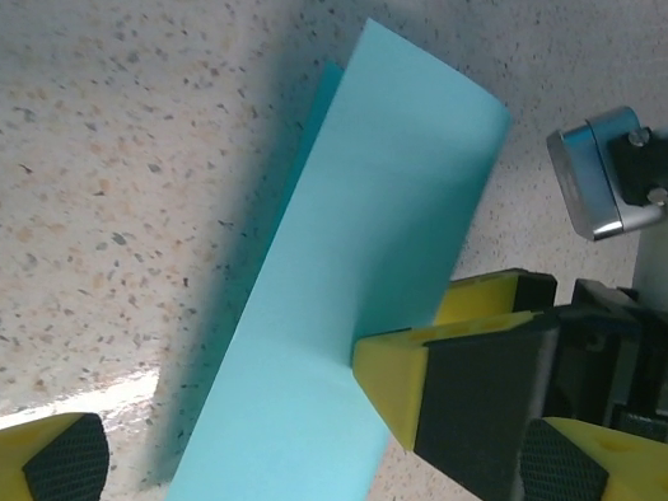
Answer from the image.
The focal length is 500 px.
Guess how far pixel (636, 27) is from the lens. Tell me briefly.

Somewhere near 41.6 cm.

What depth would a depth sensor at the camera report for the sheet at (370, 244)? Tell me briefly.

18.3 cm from the camera.

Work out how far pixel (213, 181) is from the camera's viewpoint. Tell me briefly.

Approximately 18.0 cm.

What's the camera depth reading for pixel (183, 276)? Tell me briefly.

About 17.7 cm from the camera.

